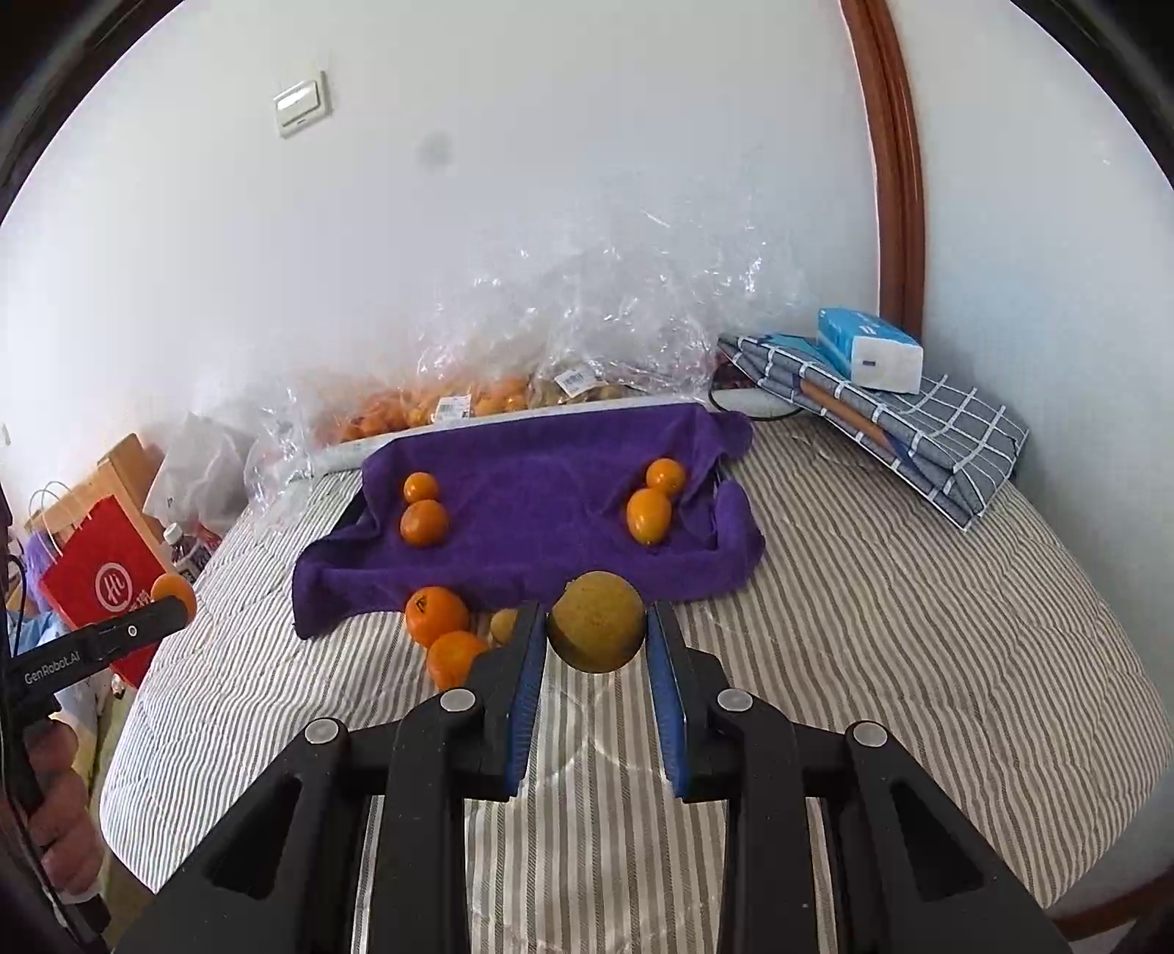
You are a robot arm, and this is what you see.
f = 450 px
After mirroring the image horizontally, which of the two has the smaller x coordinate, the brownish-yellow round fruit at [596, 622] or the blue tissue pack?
the blue tissue pack

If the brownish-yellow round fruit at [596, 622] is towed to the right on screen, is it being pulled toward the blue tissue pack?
yes

